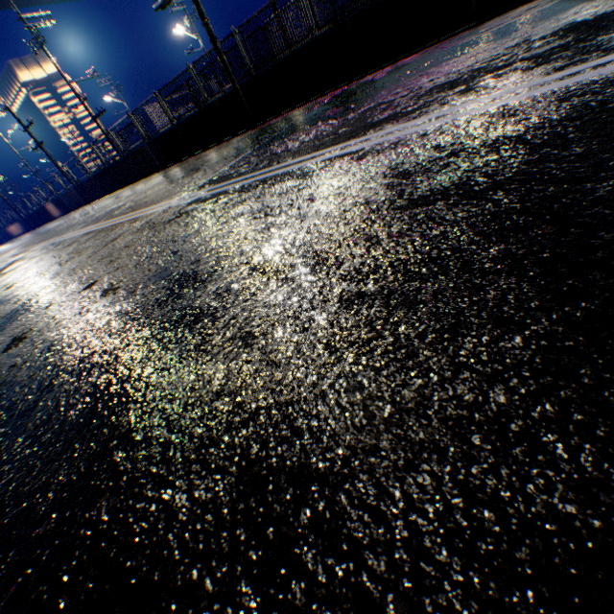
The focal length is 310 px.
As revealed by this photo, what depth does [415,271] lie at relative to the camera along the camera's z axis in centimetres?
106

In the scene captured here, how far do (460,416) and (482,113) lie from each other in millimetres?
2267

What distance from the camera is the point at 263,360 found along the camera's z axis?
1.03 m

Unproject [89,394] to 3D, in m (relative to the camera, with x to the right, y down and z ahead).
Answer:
(-0.93, 0.38, 1.32)

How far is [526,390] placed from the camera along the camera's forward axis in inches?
24.4

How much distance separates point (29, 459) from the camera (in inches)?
44.8

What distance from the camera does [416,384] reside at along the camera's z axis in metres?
0.73

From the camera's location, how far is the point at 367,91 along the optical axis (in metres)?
5.76

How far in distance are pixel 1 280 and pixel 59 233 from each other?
530cm

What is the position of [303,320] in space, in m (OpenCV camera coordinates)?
(-0.01, 0.05, 1.10)

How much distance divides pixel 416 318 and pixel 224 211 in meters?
2.54

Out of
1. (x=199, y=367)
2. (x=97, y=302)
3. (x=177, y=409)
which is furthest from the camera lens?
(x=97, y=302)

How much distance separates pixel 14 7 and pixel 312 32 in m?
20.0

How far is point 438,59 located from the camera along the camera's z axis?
5199 mm

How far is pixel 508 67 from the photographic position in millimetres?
2748

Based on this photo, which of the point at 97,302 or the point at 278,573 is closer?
the point at 278,573

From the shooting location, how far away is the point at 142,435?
0.99 m

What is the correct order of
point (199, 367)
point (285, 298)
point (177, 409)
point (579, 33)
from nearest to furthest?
point (177, 409) → point (199, 367) → point (285, 298) → point (579, 33)

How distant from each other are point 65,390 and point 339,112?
17.8ft

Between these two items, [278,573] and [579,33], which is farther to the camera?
[579,33]

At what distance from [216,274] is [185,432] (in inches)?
41.2

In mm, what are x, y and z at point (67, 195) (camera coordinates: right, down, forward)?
(-17665, -8248, 22656)

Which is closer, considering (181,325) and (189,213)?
(181,325)
